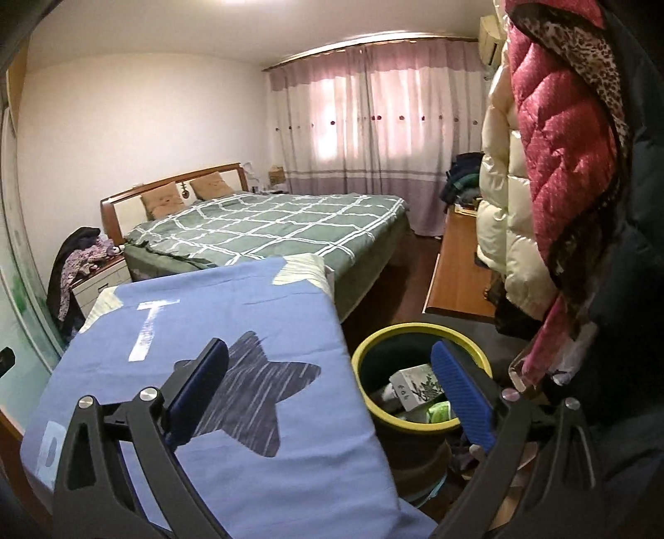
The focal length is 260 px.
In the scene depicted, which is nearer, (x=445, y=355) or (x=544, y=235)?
(x=445, y=355)

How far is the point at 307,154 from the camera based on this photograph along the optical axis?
129.11 inches

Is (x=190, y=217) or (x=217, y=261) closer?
(x=217, y=261)

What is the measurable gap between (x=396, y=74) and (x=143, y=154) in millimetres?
2982

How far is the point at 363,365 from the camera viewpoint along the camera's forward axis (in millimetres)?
416

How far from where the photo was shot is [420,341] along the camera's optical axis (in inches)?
18.13

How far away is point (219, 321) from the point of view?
16.88 inches

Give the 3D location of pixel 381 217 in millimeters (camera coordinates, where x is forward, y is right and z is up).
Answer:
(1687, 358, 375)

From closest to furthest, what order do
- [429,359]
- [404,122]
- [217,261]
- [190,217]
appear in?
[429,359], [217,261], [190,217], [404,122]

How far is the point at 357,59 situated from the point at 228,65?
1751mm

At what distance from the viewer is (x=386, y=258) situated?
71.38 inches

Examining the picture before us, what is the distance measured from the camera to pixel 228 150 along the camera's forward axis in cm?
288.9

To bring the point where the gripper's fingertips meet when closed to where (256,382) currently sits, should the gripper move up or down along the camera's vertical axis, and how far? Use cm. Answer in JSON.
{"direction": "down", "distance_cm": 11.0}

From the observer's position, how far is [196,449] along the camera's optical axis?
0.206 meters

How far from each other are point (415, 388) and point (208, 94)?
3.540m

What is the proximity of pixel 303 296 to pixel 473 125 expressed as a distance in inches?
117.36

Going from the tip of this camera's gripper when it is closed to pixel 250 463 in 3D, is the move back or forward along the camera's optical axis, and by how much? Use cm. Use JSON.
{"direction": "forward", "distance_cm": 7.1}

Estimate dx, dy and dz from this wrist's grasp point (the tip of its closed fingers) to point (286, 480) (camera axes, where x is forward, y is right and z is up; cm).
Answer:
(5.5, -4.2, -16.7)

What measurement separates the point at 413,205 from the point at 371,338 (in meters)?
2.751

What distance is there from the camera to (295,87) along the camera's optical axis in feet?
9.504

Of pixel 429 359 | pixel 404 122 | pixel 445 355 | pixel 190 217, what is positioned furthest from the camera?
pixel 404 122

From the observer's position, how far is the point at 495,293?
663 mm

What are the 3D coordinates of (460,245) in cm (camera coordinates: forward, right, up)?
(114.1, 65.1, 13.1)

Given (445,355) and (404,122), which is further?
(404,122)

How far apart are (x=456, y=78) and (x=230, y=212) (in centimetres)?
292.8

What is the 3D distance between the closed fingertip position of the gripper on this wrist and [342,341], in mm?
258

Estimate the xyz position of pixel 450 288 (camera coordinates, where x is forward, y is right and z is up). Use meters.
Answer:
(0.803, 0.418, -0.056)
